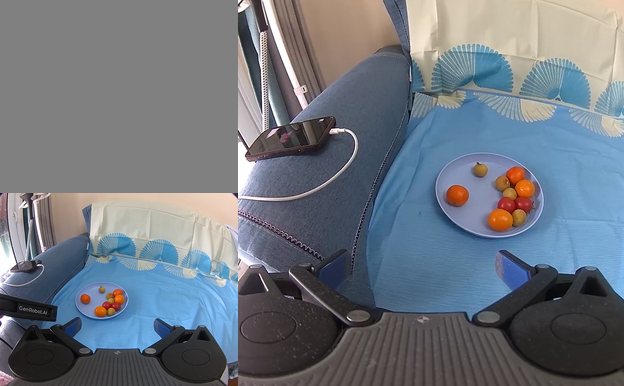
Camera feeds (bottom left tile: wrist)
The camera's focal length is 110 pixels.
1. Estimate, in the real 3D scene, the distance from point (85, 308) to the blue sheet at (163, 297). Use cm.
31.6
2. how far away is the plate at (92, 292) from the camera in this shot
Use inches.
17.7
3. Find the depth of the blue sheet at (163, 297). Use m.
0.445
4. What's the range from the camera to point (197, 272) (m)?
0.585
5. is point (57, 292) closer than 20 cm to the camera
no
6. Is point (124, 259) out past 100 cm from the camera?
no
